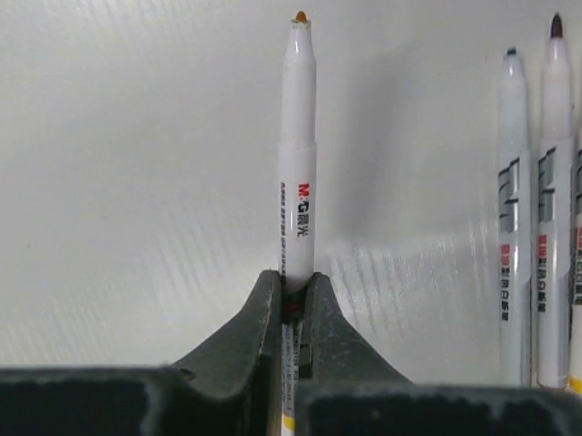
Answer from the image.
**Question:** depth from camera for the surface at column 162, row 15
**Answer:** about 15.8 centimetres

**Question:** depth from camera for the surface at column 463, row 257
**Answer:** about 17.0 centimetres

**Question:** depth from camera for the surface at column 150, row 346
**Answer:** about 20.1 centimetres

